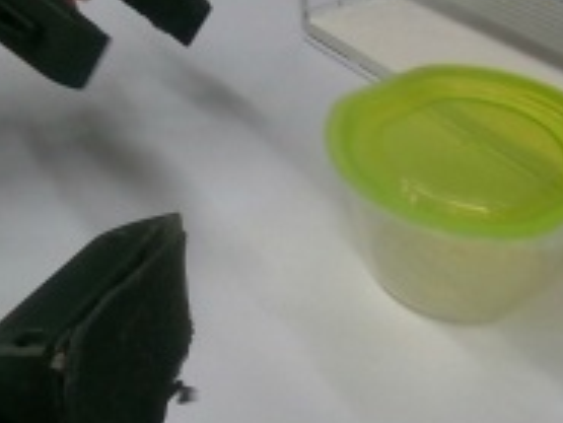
### I want to know how far the spot at x=369, y=248 is from the spot at x=4, y=159. Give it in inches.
Roughly 7.9 inches.

### Please tell me the depth of the spot at x=92, y=406 as seen from the camera. Give it in inches.
Roughly 2.8 inches.

### Can you see whether the spot at x=232, y=68 or the spot at x=202, y=290 is farther from the camera?
The spot at x=232, y=68.

### The spot at x=311, y=418 is how far from the camera? Give it in inches.
Roughly 8.7 inches.

### What distance separates the spot at x=369, y=248 from the camera? Give it in inches.
Roughly 10.0 inches.

